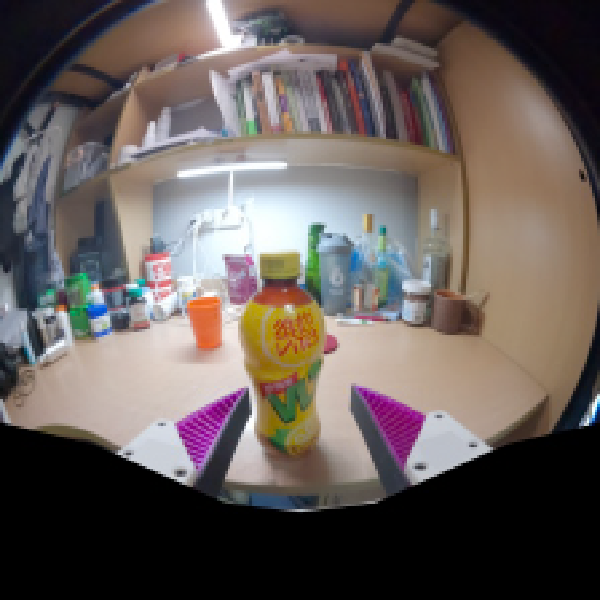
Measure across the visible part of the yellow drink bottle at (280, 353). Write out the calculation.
True size ≈ 5.8 cm
Edges: (245, 353), (322, 353)
Size in pixels = 322 - 245 = 77 px
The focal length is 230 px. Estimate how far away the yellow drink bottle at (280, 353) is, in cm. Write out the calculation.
Distance from the camera = focal length × true size / size in pixels = 230 × 5.8 / 77 = 17.3 cm
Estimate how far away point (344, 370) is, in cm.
38.4
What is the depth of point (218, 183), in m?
0.785
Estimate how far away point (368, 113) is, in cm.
43.4
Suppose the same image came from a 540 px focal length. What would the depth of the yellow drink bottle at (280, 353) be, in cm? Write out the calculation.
Distance from the camera = focal length × true size / size in pixels = 540 × 5.8 / 77 = 40.7 cm
